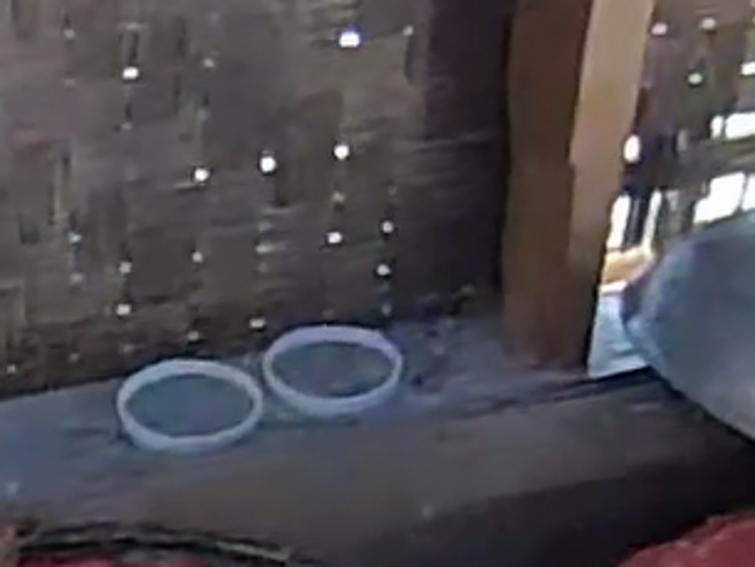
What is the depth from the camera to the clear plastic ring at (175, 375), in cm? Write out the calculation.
Edge pixels: (115, 406), (266, 406)
True span across the line of sight ≈ 9.4 cm
Apparent span = 266 - 115 = 151 px
Focal length ≈ 1530 px
Depth = focal length × true span / apparent span = 1530 × 9.4 / 151 = 95.2 cm
